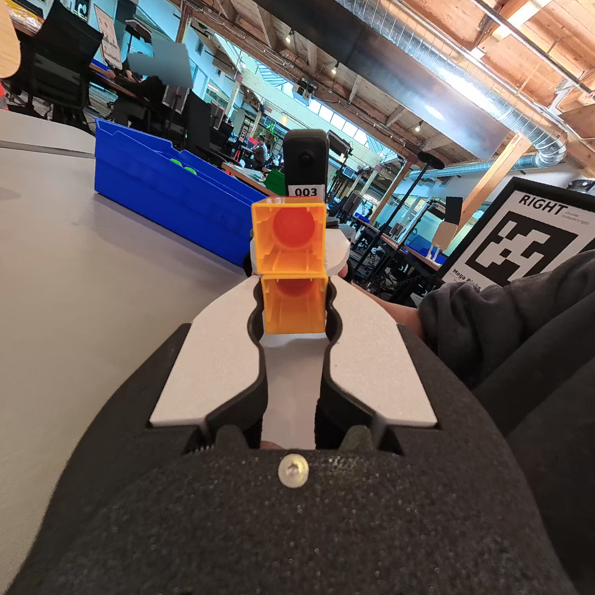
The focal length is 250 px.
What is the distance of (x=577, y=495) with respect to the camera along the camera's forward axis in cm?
22.1

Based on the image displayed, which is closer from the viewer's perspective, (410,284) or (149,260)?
(149,260)

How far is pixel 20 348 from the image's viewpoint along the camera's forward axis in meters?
0.162

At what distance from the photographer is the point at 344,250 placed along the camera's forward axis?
18.4cm

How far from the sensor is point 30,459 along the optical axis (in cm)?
12.4

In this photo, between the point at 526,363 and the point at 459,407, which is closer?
the point at 459,407

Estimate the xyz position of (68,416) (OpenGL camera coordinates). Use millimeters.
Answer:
(-134, -69, -146)

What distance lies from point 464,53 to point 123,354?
14.034 feet

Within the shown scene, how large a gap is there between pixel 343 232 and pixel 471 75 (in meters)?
4.131

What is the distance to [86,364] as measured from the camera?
0.573 feet

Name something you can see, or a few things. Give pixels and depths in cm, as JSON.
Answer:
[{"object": "dark sleeve", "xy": [515, 322], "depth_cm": 36.2}, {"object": "blue bin", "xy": [167, 183], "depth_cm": 37.7}, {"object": "yellow two-stud block", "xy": [291, 273], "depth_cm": 11.4}, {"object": "grey table", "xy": [80, 289], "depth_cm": 22.5}]

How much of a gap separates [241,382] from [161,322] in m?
0.206

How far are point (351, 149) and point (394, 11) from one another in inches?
67.78

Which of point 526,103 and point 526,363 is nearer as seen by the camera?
point 526,363

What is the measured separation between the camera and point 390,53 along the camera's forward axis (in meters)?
3.267

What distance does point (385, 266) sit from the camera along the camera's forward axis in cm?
352.1

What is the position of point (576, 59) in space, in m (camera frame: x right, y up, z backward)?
(3.075, 2.627, -2.754)

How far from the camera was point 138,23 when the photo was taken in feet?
9.902
